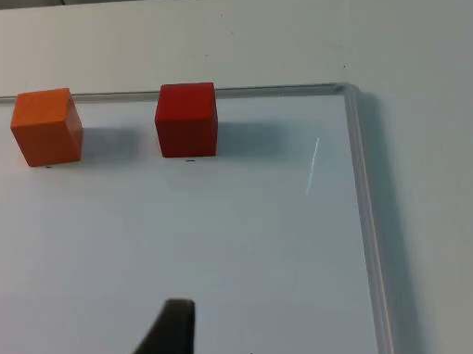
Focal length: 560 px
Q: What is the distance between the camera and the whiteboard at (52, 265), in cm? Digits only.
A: 46.0
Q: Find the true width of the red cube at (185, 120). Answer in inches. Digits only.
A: 2.1
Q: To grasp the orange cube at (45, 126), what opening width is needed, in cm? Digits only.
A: 6.2
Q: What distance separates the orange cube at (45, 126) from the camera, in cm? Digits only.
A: 50.0
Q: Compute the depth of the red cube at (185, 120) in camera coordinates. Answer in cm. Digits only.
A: 48.7
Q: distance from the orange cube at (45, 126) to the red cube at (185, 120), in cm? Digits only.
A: 12.5
